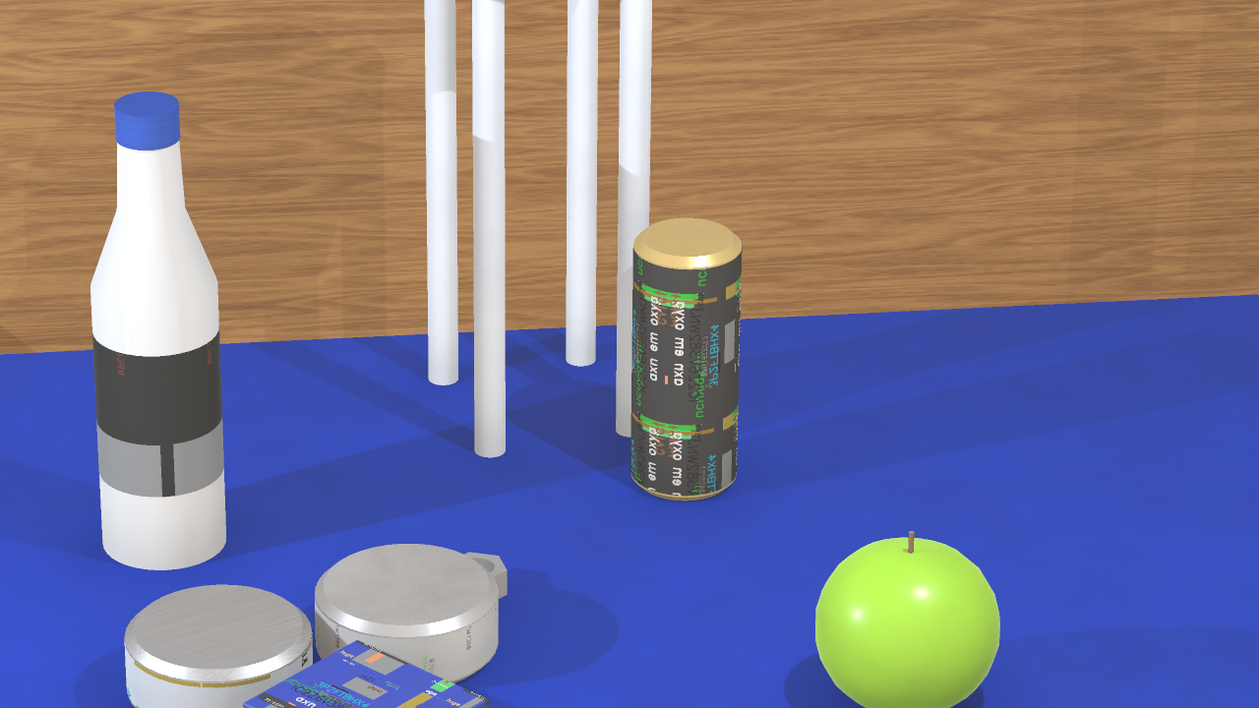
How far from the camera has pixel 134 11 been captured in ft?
8.062

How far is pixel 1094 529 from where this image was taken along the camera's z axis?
2.193 metres

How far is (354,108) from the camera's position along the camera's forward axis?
250.0cm

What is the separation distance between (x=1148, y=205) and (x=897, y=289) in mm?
154

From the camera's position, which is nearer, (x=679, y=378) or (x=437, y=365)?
(x=679, y=378)

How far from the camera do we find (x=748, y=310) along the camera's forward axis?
258.8 centimetres

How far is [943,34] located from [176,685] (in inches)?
28.75

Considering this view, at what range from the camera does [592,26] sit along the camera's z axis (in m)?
2.263

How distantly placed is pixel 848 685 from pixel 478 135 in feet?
1.152

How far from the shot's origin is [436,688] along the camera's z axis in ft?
6.536

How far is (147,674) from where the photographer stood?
2005 millimetres

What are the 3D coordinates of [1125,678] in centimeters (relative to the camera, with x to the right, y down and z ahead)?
(23.0, 15.0, 206.4)

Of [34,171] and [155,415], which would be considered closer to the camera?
[155,415]

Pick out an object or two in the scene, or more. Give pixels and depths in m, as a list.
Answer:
- can (686, 358): 2.175 m

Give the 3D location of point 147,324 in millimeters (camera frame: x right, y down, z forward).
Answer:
(-226, -14, 2088)

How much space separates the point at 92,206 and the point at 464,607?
1.800ft

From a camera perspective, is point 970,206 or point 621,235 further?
point 970,206

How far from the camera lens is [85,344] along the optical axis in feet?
8.345
